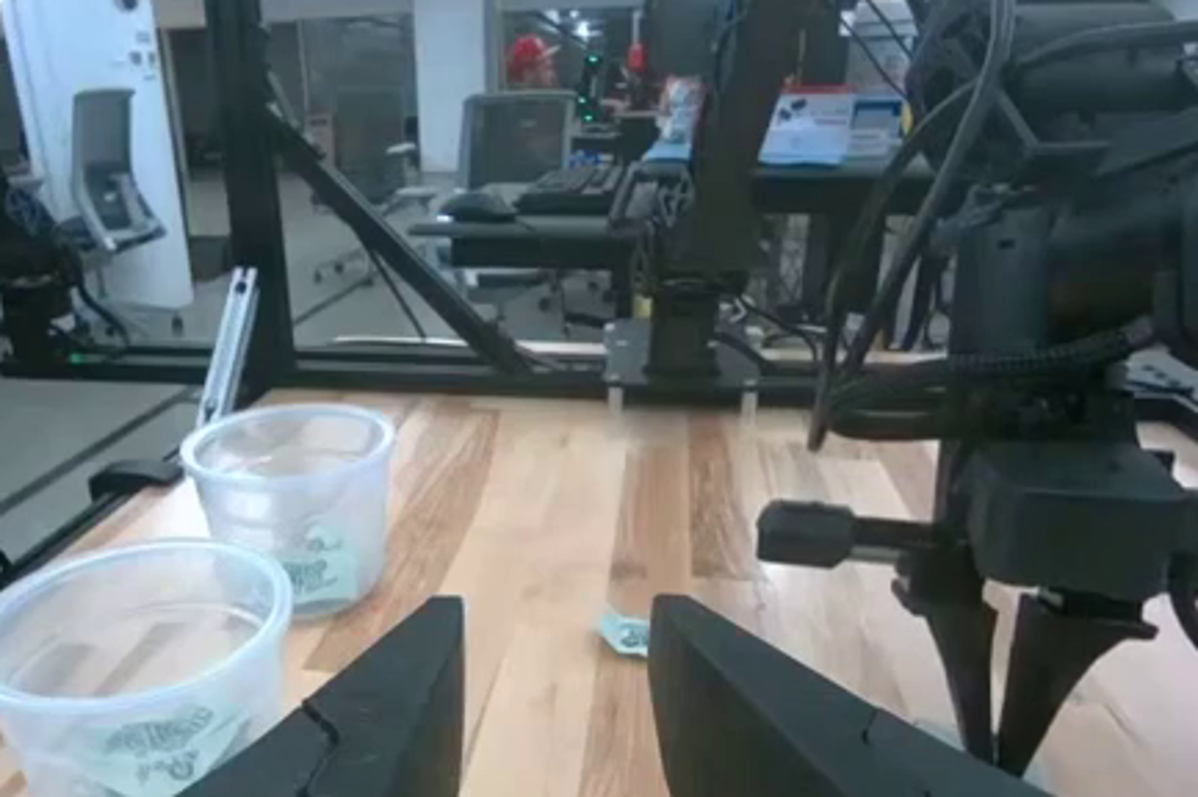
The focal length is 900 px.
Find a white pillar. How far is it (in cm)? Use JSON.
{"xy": [444, 23], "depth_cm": 378.5}
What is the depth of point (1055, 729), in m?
0.361
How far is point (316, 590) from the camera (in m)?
0.445
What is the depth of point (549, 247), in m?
1.247
